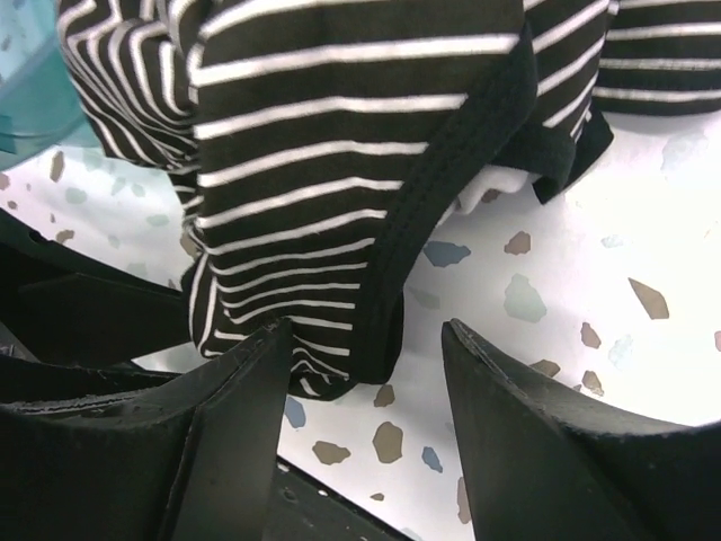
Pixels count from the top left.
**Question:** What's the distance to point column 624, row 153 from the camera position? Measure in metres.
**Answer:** Maybe 0.164 m.

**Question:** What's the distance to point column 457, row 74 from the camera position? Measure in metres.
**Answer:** Maybe 0.086 m.

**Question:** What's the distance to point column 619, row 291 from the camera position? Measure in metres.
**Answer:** Maybe 0.164 m.

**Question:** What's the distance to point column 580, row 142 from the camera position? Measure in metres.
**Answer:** Maybe 0.167 m.

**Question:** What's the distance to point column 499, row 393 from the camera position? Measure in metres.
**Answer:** Maybe 0.086 m.

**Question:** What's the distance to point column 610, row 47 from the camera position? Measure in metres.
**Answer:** Maybe 0.151 m.

